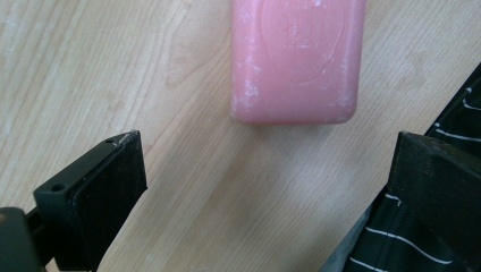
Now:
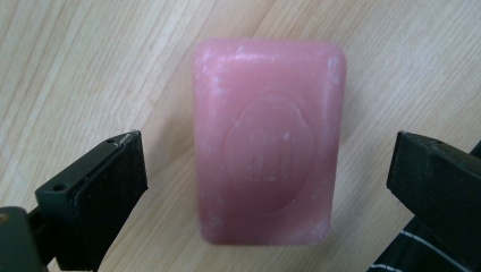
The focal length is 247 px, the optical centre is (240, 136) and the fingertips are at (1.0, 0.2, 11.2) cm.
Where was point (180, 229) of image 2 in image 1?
[209, 135]
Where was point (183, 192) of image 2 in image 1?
[212, 96]
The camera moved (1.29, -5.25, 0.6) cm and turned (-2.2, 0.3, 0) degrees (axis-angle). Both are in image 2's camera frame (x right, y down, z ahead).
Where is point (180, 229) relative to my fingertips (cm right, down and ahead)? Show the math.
Match in image 1: (209, 135)
Lens distortion: small
Without the rotation = (209, 135) rotated by (2.2, -0.3, 0) degrees = (208, 126)
Shift in y = 126 - 229 = -103 px
Pixels from centre = 126 - 136 = -10 px
Depth = (focal length * move down - pixels from centre * move ahead) / shift = (247 * (-5.25) - (-10) * 0.6) / (-103) = (-1296.75 - (-6)) / (-103) = -1290.75 / (-103) = 12.5 cm
Right of the camera = (x - centre x) * depth / focal length = (180 - 240) * 12.5 / 247 = -3.0 cm
Down from the camera = (y - centre y) * depth / focal length = (229 - 136) * 12.5 / 247 = 4.7 cm
From the fingertips = (right, down, depth) - fingertips = (-3.0, 4.7, 12.5) - (1.0, 0.2, 11.2) = (-4.0, 4.5, 1.3) cm
If I closed now, would that point be between the fingertips? no
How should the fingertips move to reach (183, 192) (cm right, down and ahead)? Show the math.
Match in image 1: (212, 96)
Lens distortion: small
Without the rotation = (212, 96) rotated by (2.2, -0.3, 0) degrees = (210, 86)
Shift in y = 86 - 192 = -106 px
Pixels from centre = 86 - 136 = -50 px
Depth = (focal length * move down - pixels from centre * move ahead) / shift = (247 * (-5.25) - (-50) * 0.6) / (-106) = (-1296.75 - (-30)) / (-106) = -1266.75 / (-106) = 12.0 cm
Right of the camera = (x - centre x) * depth / focal length = (183 - 240) * 12.0 / 247 = -2.8 cm
Down from the camera = (y - centre y) * depth / focal length = (192 - 136) * 12.0 / 247 = 2.7 cm
From the fingertips = (right, down, depth) - fingertips = (-2.8, 2.7, 12.0) - (1.0, 0.2, 11.2) = (-3.8, 2.5, 0.8) cm
If I closed now, would that point be between the fingertips? no
